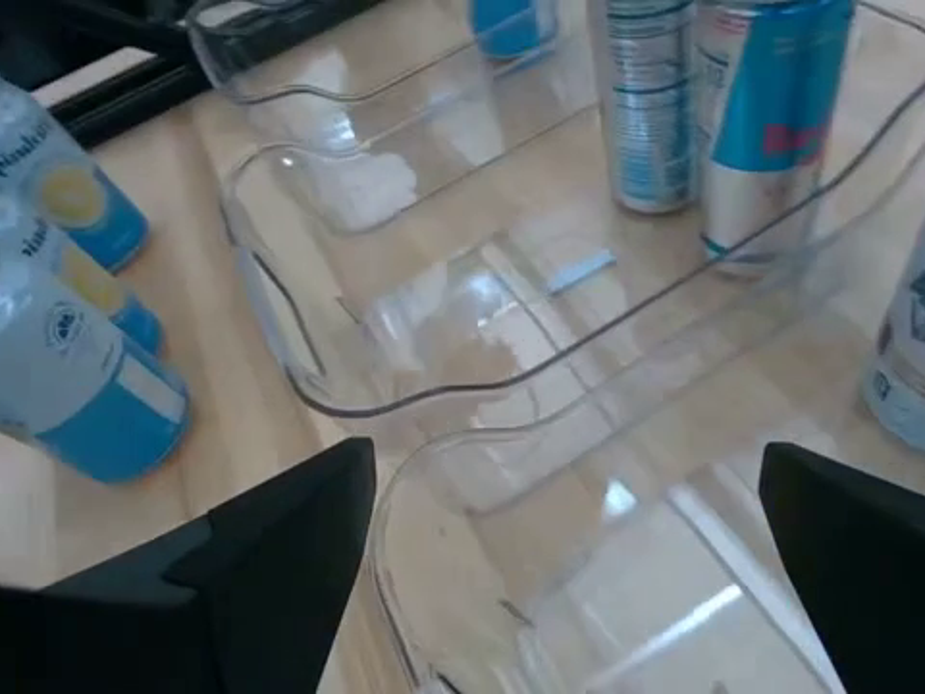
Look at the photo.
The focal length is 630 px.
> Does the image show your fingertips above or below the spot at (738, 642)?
Above
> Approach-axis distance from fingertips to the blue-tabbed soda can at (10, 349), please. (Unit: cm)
13.5 centimetres
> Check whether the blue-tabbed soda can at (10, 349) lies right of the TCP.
No
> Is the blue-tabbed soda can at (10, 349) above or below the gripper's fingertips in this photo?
Above
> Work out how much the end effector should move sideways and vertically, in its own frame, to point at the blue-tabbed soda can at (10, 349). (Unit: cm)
21.2 centimetres left, 3.2 centimetres down
